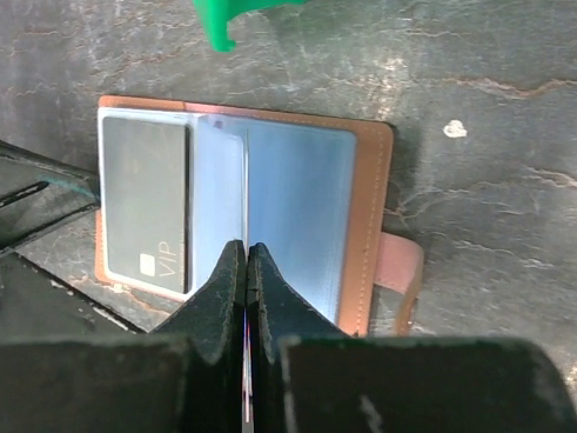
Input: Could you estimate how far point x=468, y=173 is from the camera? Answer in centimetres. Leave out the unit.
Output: 16.3
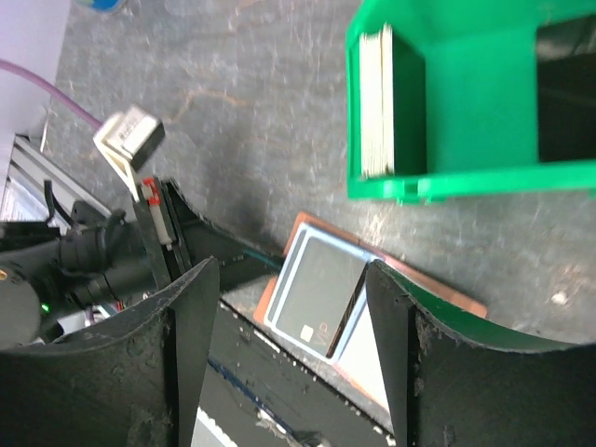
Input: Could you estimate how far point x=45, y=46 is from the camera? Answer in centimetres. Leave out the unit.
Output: 52.7
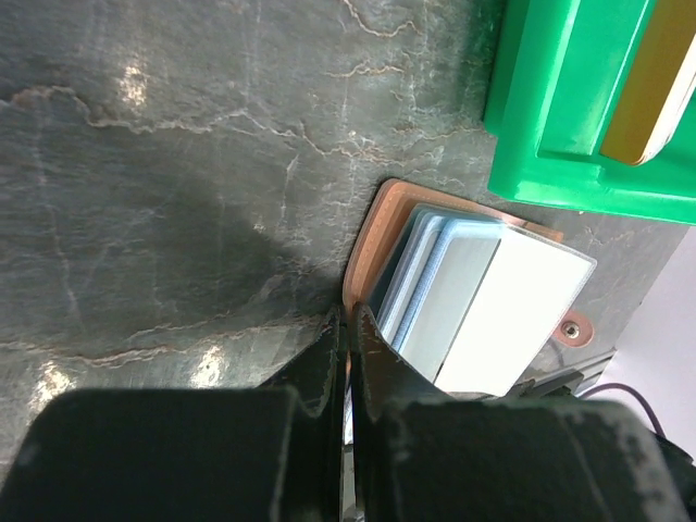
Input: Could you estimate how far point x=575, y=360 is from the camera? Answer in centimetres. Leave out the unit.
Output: 52.0
